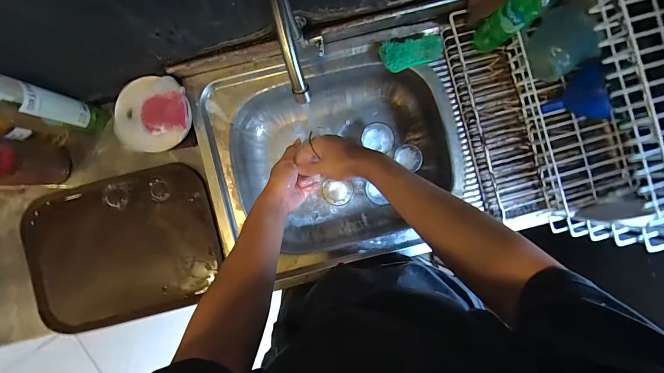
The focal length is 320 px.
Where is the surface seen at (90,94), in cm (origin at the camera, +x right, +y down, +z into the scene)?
(-49.1, -18.8, 64.3)

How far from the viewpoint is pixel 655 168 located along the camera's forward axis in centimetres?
46.1

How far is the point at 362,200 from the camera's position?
2.593 feet

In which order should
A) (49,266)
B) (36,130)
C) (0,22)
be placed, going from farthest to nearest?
(49,266) > (36,130) > (0,22)

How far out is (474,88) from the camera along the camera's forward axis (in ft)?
2.210

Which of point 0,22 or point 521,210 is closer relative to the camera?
point 0,22

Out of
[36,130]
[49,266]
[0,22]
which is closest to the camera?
[0,22]

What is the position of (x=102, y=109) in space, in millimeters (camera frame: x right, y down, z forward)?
(-491, -166, 678)

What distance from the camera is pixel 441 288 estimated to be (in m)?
0.487

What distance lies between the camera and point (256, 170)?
0.761 m

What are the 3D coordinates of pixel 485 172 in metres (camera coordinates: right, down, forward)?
(0.322, -0.030, 0.664)

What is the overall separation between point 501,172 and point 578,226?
169 mm

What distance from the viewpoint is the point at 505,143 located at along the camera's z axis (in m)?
0.664

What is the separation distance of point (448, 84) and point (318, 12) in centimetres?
30.9

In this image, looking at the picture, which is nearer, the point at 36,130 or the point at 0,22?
the point at 0,22

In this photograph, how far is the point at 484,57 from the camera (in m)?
0.668

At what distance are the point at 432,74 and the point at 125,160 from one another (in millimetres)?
690

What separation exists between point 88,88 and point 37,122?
0.114 m

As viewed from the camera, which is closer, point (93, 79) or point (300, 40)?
point (300, 40)

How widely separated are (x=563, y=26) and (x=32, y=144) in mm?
1050

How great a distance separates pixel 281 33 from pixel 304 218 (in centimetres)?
50.4

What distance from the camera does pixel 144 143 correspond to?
0.639 meters

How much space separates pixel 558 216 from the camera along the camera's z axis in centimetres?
64.2
